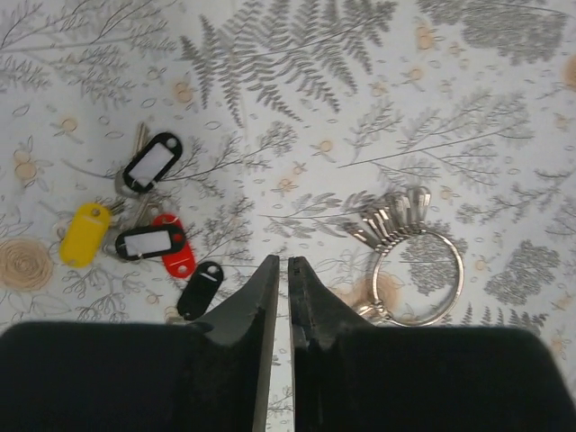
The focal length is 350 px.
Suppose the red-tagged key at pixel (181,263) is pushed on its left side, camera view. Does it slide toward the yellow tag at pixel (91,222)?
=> no
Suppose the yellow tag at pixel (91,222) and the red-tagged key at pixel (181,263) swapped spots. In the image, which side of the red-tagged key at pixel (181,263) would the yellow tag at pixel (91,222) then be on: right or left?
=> right
